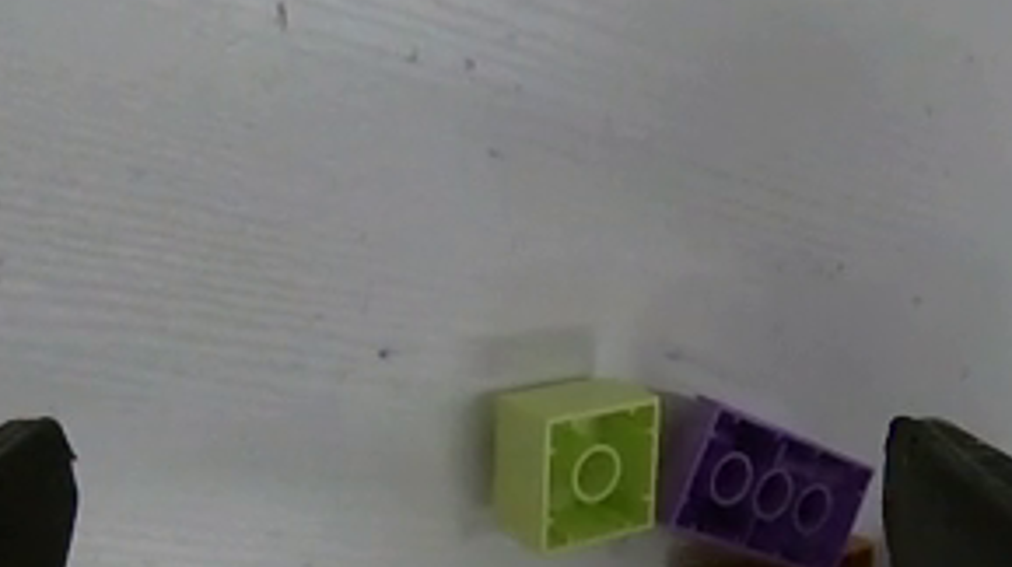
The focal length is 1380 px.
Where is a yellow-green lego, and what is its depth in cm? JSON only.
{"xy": [576, 446], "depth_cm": 30.0}
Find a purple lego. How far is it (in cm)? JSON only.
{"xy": [747, 488], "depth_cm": 33.2}
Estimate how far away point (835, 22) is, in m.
0.345
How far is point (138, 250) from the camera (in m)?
0.254
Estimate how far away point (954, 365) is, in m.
0.401
